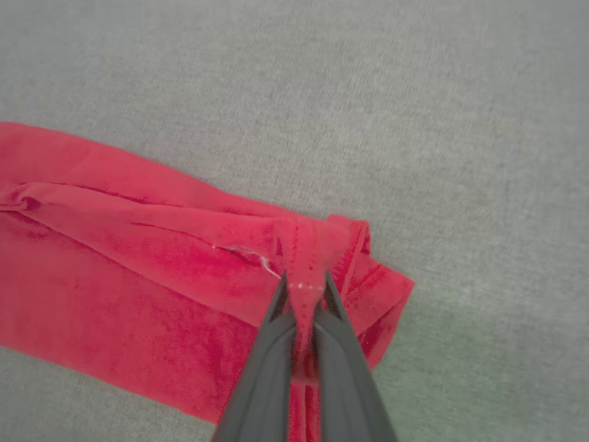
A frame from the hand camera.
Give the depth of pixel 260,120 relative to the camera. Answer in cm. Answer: 20.8
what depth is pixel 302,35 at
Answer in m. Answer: 0.237
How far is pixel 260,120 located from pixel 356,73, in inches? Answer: 3.0
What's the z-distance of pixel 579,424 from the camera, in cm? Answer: 12.8
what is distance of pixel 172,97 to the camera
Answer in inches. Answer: 9.0
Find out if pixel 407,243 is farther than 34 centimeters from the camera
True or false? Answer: False
